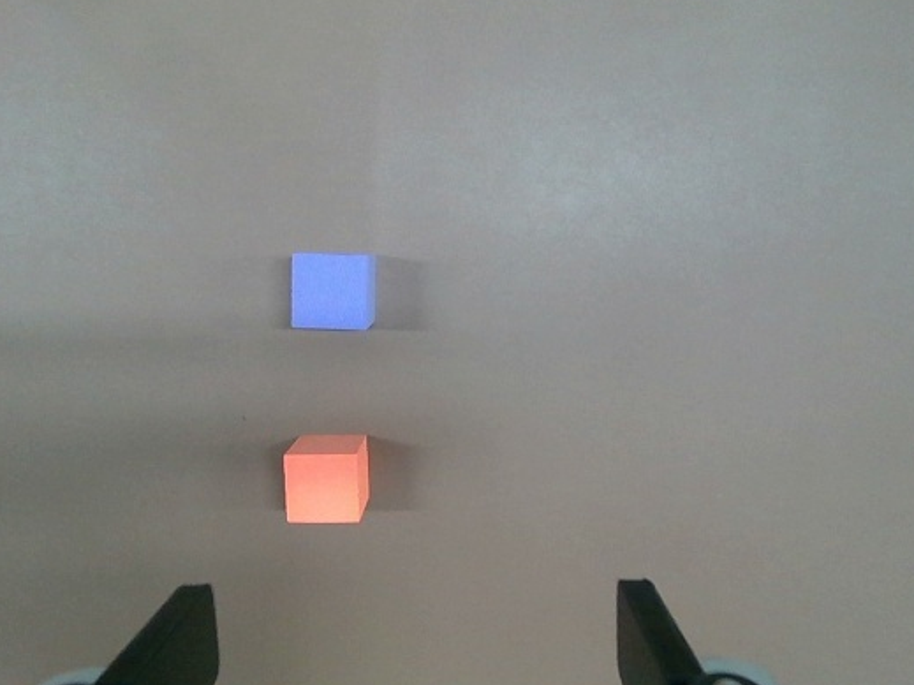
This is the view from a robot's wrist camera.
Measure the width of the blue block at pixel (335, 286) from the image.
2.5 inches.

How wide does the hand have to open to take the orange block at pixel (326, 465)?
2.7 inches.

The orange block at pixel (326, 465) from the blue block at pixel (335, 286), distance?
5.9 inches.

